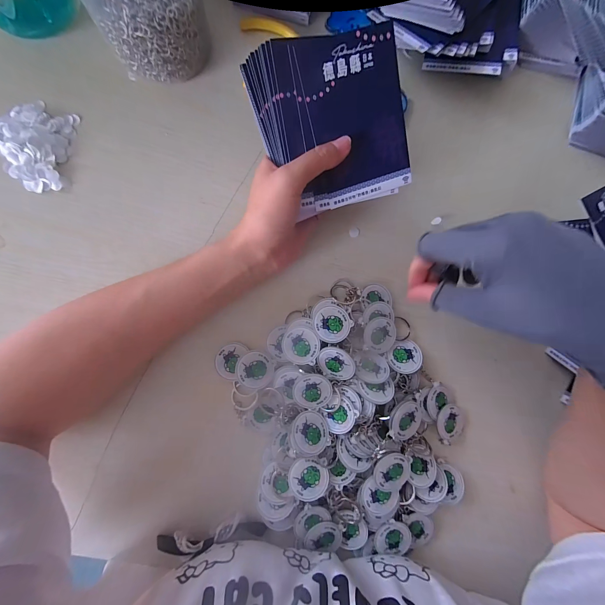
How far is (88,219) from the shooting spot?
0.239 meters

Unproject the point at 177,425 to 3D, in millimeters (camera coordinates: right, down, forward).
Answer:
(-110, 109, 245)

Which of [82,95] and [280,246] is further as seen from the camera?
[82,95]

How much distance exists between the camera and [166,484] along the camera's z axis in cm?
24.1

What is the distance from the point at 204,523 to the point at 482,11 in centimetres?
53.1

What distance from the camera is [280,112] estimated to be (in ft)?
0.644

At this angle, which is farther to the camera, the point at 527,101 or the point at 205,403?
the point at 527,101

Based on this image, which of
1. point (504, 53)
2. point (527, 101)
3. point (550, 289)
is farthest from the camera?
point (527, 101)

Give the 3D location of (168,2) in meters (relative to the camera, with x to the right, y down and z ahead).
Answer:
(-0.098, -0.219, 0.203)

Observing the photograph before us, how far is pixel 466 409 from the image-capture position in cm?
27.3

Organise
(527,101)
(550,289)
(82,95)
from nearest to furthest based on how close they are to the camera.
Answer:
(550,289)
(82,95)
(527,101)

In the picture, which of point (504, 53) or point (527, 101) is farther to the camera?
point (527, 101)

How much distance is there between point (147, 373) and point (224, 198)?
0.170m

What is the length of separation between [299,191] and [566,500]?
342 mm

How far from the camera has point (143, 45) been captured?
0.215 meters

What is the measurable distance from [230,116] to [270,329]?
7.93 inches

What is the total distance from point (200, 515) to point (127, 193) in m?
0.291

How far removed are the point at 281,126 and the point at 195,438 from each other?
0.263 m

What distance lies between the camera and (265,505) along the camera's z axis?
23.4cm

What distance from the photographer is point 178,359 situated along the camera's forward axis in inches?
9.49

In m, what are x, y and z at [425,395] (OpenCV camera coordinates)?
(0.115, 0.087, 0.260)

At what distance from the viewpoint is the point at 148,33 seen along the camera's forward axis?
207 mm

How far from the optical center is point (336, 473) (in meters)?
0.240
